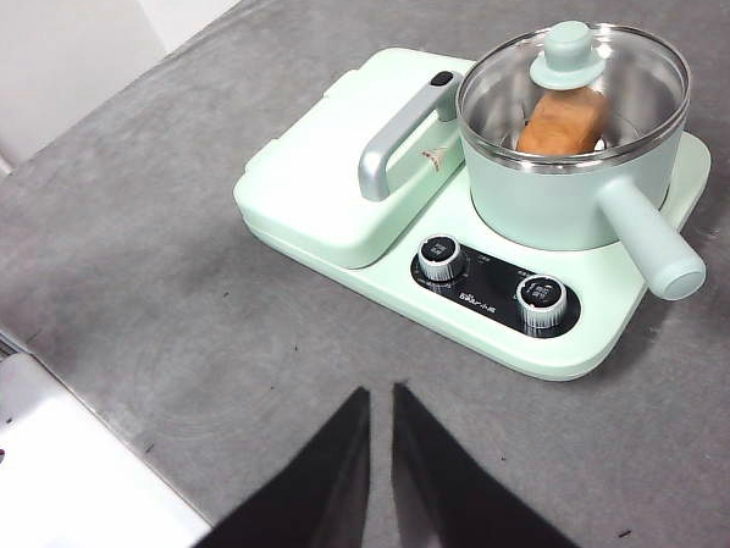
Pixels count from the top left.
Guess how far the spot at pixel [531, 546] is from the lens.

~66 mm

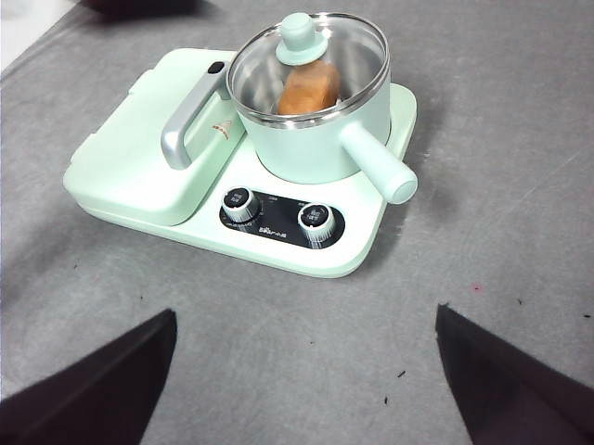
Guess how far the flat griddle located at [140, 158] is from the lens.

~458 mm

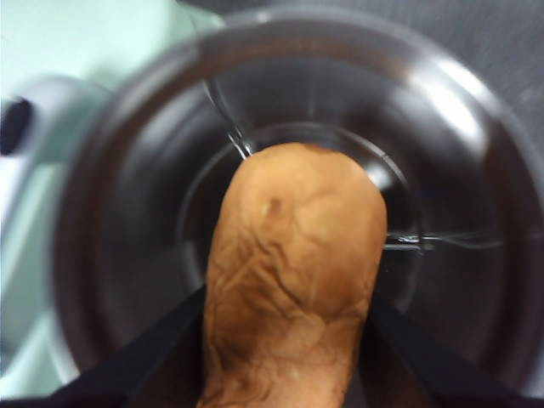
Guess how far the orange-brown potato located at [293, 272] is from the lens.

~84 mm

